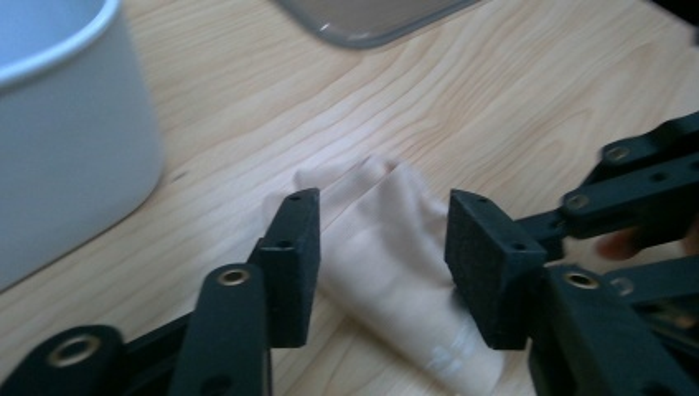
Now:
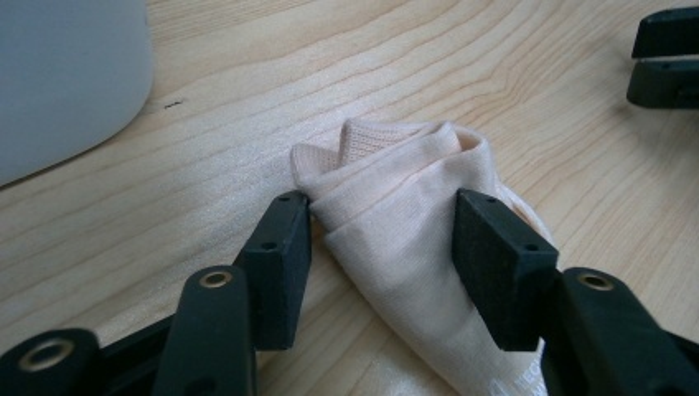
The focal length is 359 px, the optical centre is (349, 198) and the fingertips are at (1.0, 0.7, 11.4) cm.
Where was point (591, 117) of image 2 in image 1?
[517, 134]
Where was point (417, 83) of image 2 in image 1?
[366, 131]
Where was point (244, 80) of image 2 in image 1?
[230, 150]
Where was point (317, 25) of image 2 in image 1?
[281, 100]
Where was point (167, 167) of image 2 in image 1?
[178, 224]
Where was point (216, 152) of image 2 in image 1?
[213, 208]
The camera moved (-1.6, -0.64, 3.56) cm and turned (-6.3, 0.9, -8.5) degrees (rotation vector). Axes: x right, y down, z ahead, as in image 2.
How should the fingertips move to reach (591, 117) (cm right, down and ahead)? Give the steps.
In image 1: (517, 134)
Lens distortion: small
With the camera's turn undone = (517, 134) rotated by (6.3, -0.9, 8.5) degrees = (524, 119)
Disparity in x = 524 − 591 = -67 px
Pixels from centre = 524 − 349 = 175 px
Depth = (focal length × move right − pixels from centre × move ahead) ÷ disparity = (359 × (-1.6) − 175 × 3.56) ÷ (-67) = (-574.4 − 623) ÷ (-67) = -1197.4 ÷ (-67) = 17.9 cm
Right of the camera = (x − centre x) × depth ÷ focal length = (591 − 349) × 17.9 ÷ 359 = 12.1 cm
Down from the camera = (y − centre y) × depth ÷ focal length = (117 − 198) × 17.9 ÷ 359 = -4.0 cm
Offset = (right, down, depth) − fingertips = (12.1, -4.0, 17.9) − (1.0, 0.7, 11.4) = (11.1, -4.7, 6.5) cm
Would the fingertips close on that exact spot? no
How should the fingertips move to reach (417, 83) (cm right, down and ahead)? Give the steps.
In image 1: (366, 131)
Lens distortion: small
With the camera's turn undone = (366, 131) rotated by (6.3, -0.9, 8.5) degrees = (374, 92)
Disparity in x = 374 − 417 = -43 px
Pixels from centre = 374 − 349 = 25 px
Depth = (focal length × move right − pixels from centre × move ahead) ÷ disparity = (359 × (-1.6) − 25 × 3.56) ÷ (-43) = (-574.4 − 89) ÷ (-43) = -663.4 ÷ (-43) = 15.4 cm
Right of the camera = (x − centre x) × depth ÷ focal length = (417 − 349) × 15.4 ÷ 359 = 2.9 cm
Down from the camera = (y − centre y) × depth ÷ focal length = (83 − 198) × 15.4 ÷ 359 = -4.9 cm
Offset = (right, down, depth) − fingertips = (2.9, -4.9, 15.4) − (1.0, 0.7, 11.4) = (1.9, -5.6, 4.0) cm
Would the fingertips close on that exact spot? no
